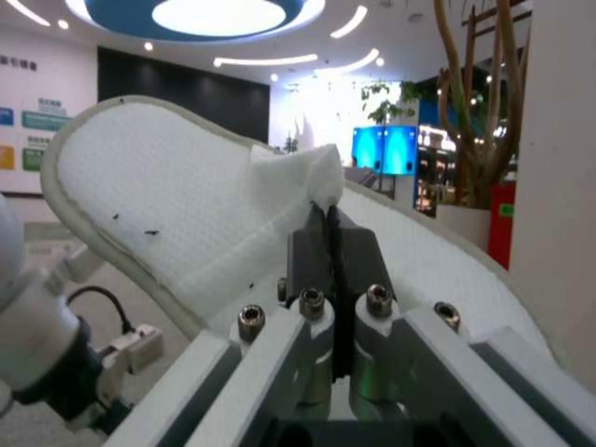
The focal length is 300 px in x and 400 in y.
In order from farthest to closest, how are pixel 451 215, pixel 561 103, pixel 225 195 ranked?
1. pixel 451 215
2. pixel 561 103
3. pixel 225 195

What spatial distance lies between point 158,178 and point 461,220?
65.35 inches

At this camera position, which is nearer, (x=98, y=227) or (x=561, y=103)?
(x=98, y=227)

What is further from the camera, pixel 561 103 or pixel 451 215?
pixel 451 215

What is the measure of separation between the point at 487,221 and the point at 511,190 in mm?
172

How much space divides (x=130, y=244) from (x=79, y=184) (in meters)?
0.038

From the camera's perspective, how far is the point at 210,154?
0.166 metres

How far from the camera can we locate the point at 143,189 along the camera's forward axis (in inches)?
5.86

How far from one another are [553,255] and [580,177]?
0.701 feet

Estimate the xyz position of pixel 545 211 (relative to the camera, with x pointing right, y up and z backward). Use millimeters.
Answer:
(903, 24, -1091)

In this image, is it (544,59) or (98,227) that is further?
(544,59)

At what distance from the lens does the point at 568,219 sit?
102.9 centimetres

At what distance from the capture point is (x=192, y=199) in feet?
0.490

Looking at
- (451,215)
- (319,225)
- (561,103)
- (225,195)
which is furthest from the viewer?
(451,215)

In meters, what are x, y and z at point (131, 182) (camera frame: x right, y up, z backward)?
(-0.083, 0.014, -0.150)

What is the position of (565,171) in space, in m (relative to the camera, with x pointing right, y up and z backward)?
(0.932, 0.128, -1.041)

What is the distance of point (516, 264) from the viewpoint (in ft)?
3.828

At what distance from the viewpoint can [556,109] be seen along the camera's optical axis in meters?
1.070

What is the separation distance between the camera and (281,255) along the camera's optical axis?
13.6 cm

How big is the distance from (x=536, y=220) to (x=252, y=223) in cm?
133.5

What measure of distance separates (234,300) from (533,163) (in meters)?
1.368

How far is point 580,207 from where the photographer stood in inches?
39.46

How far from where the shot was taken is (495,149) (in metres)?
1.597
